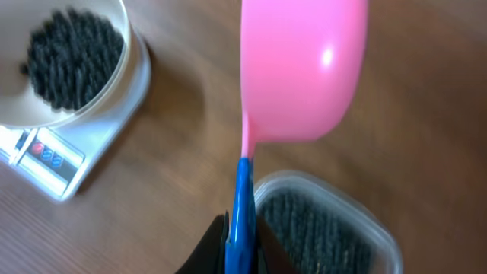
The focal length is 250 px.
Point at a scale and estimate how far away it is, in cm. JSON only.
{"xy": [53, 155], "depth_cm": 28.6}
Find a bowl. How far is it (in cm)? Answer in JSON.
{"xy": [26, 113], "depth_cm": 25.2}
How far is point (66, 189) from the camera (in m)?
0.285
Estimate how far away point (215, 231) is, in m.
0.077
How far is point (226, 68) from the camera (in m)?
0.320
